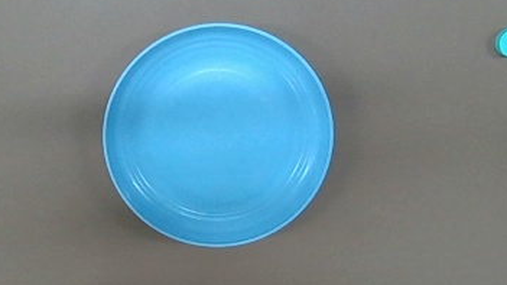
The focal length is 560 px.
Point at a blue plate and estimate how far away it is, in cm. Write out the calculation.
Pixel: (217, 119)
Opposite edges: (138, 215), (298, 55)
Span in pixels = sqrt((298 - 138)^2 + (215 - 55)^2) = 226 px
Real span: about 19.5 cm
Depth = focal length * real span / span in pixels = 560 * 19.5 / 226 = 48.3 cm
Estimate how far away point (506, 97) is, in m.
0.495
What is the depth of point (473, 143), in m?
0.508
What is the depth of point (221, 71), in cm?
48.2
